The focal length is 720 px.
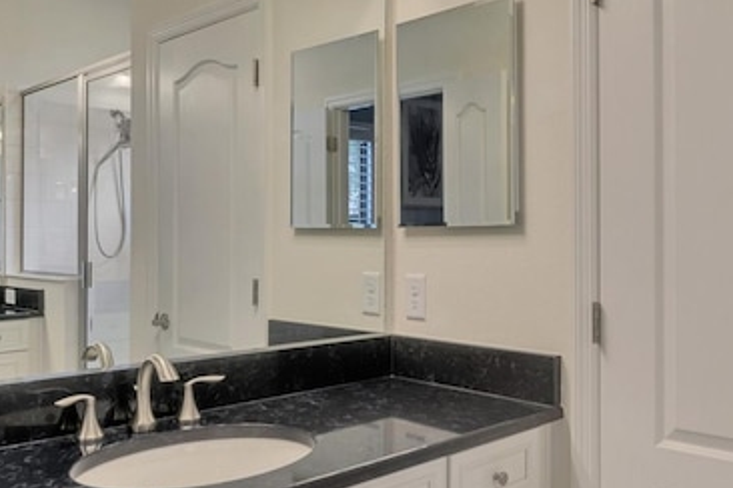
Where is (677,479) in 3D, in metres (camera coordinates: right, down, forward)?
(0.64, 0.48, 1.41)

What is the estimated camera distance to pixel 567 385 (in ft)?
5.23

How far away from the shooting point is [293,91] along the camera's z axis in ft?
6.41

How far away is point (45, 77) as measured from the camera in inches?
60.4

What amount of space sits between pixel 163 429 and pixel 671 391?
104 centimetres

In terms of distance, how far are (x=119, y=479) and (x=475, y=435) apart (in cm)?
67

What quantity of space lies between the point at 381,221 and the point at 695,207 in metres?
0.90

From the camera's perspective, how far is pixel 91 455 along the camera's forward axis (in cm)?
134

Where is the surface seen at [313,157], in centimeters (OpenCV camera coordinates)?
(-14, -24, 199)

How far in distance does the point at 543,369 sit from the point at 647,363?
0.25 m

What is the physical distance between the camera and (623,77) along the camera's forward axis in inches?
58.0

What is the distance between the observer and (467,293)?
5.96 ft

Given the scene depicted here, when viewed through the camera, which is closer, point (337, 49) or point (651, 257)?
point (651, 257)

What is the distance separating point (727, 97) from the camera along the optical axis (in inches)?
52.1

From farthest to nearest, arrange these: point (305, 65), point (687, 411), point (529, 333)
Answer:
point (305, 65), point (529, 333), point (687, 411)

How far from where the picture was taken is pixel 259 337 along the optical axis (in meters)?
1.85

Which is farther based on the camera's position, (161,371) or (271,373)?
(271,373)

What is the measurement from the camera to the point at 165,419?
1.58 meters

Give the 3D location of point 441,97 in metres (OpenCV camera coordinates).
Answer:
(0.20, -0.38, 1.85)

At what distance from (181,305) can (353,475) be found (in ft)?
2.31

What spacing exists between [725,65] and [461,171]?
0.68 metres

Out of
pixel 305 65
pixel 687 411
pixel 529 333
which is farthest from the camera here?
pixel 305 65

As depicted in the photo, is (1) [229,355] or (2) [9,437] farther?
(1) [229,355]
